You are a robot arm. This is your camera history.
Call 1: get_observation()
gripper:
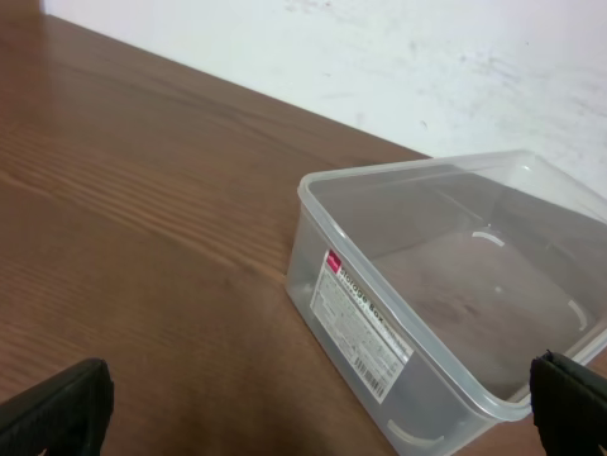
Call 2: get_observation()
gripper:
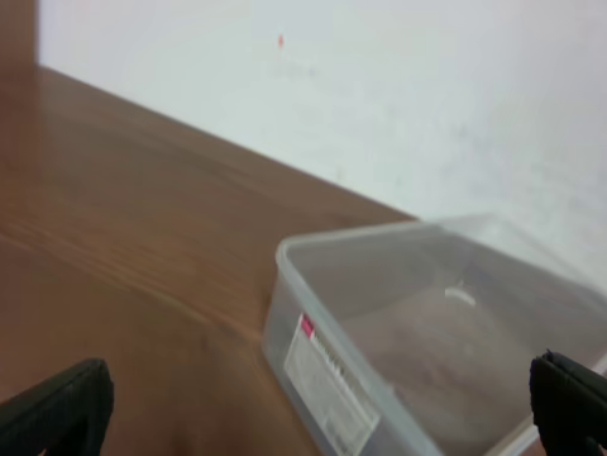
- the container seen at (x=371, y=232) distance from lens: 33.6 cm
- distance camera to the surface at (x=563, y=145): 52.8 cm
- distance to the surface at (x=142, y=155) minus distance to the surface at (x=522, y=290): 10.1 cm
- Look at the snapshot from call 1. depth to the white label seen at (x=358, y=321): 24.0 cm
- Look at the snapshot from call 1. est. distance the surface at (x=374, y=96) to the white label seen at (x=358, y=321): 41.8 cm
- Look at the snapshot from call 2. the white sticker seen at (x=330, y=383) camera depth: 24.8 cm
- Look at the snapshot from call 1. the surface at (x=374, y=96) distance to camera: 57.6 cm
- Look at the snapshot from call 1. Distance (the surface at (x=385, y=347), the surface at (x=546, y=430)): 14.1 cm
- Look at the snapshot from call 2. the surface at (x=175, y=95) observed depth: 64.0 cm
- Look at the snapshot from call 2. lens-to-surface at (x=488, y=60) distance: 50.5 cm
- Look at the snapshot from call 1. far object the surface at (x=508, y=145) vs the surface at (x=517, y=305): The surface at (x=508, y=145)
